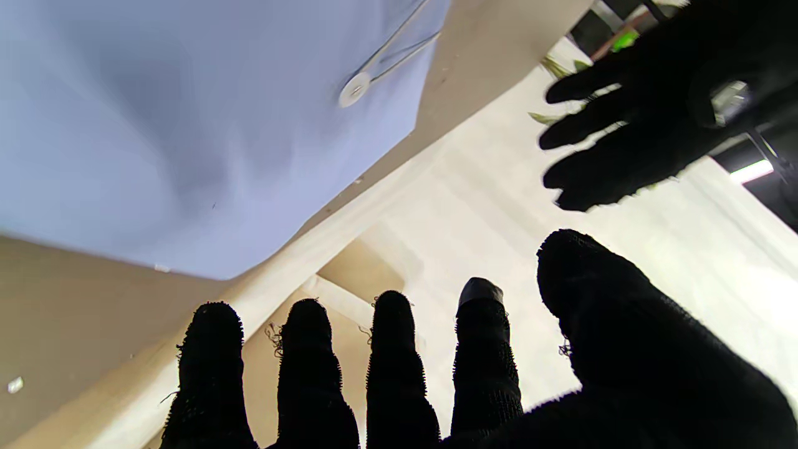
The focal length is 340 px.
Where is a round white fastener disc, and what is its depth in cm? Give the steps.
Pixel: (356, 88)
Opposite edges: (339, 104), (369, 74)
Size in pixels = sqrt((369 - 339)^2 + (104 - 74)^2) = 42 px
Physical size: about 2.9 cm
Distance = focal length * physical size / size in pixels = 340 * 2.9 / 42 = 23.5 cm
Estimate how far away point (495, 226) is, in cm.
65.4
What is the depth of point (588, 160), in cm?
18.5
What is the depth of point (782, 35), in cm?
13.1
